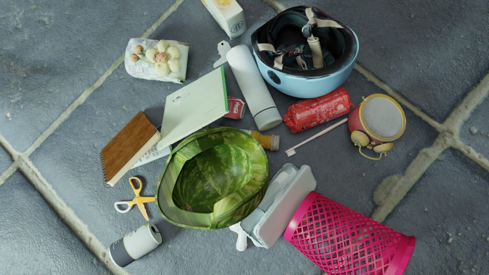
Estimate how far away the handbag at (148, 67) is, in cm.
93.2
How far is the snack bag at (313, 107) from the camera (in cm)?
87.2
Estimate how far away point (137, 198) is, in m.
0.90
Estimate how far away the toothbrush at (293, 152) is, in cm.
89.1
